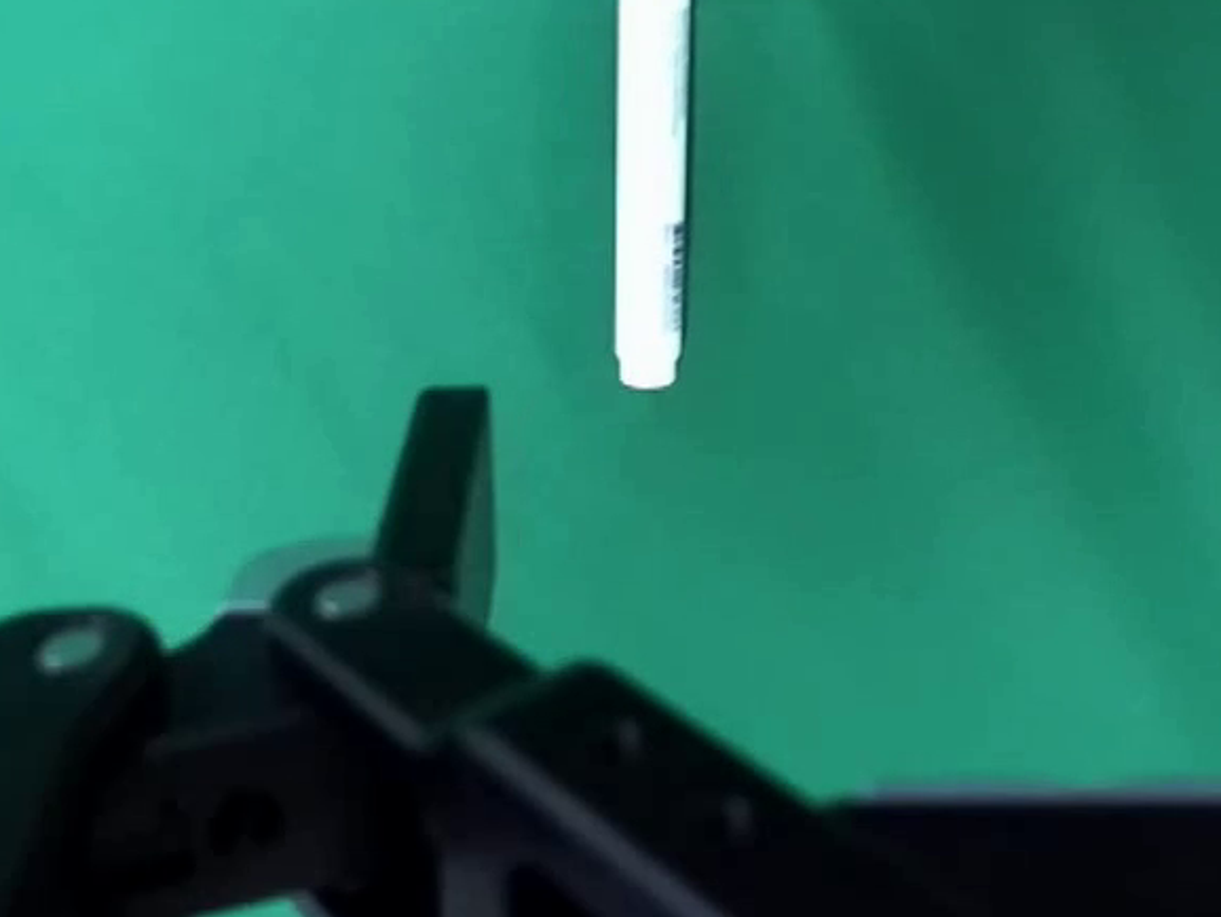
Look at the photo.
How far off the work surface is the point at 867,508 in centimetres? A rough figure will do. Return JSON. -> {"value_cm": 0}
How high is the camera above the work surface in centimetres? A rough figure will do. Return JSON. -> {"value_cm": 36}
